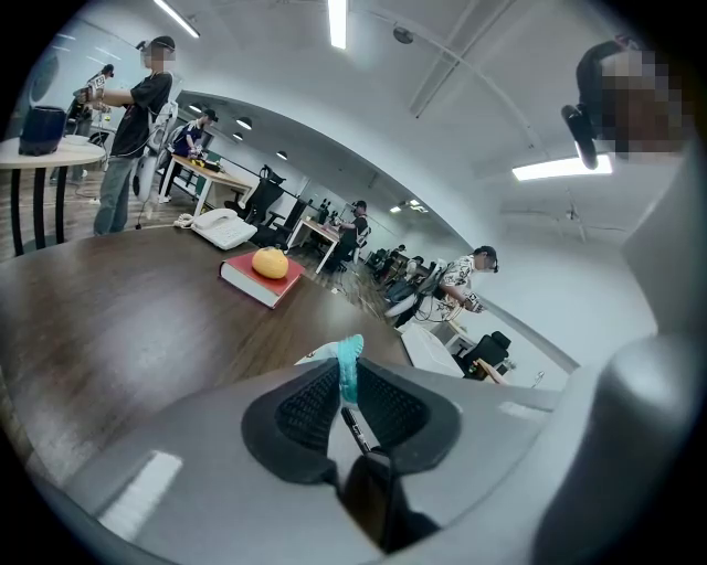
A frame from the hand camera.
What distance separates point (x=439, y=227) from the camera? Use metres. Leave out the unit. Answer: 4.66
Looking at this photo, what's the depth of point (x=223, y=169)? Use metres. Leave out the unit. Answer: 2.08
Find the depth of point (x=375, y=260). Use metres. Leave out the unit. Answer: 5.56
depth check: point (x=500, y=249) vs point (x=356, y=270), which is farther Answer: point (x=356, y=270)
